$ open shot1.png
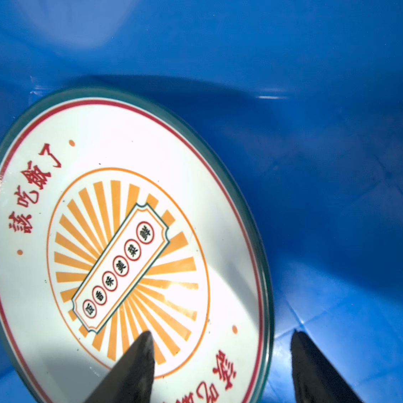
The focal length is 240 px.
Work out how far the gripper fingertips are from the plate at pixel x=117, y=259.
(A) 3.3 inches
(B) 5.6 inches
(A) 3.3 inches
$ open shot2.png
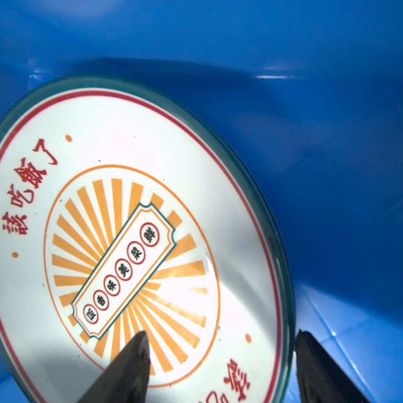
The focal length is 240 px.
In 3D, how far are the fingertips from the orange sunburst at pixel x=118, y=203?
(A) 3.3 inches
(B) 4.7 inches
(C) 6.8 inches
(A) 3.3 inches
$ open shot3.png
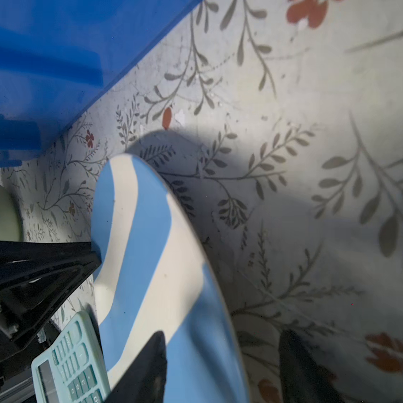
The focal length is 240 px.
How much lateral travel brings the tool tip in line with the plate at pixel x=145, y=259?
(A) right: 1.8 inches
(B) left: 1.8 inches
(B) left: 1.8 inches
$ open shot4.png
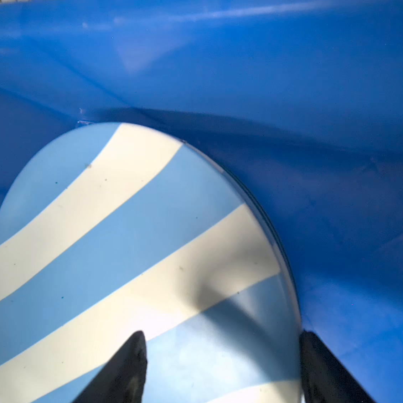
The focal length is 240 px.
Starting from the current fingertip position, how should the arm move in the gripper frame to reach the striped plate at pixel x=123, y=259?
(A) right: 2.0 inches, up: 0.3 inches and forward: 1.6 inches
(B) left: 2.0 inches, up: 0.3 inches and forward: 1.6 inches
(B) left: 2.0 inches, up: 0.3 inches and forward: 1.6 inches
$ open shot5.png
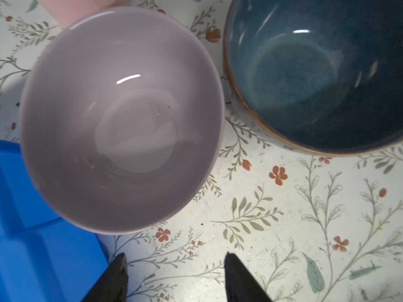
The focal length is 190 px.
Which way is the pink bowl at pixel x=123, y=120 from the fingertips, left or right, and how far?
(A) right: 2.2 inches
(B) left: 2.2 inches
(B) left: 2.2 inches
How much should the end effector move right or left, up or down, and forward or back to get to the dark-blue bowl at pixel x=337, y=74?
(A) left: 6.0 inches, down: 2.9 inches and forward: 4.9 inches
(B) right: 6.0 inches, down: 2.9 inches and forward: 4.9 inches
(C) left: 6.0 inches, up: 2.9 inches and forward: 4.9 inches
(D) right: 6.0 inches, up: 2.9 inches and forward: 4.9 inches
(D) right: 6.0 inches, up: 2.9 inches and forward: 4.9 inches
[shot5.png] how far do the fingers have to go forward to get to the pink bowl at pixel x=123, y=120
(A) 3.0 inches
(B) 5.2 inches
(B) 5.2 inches
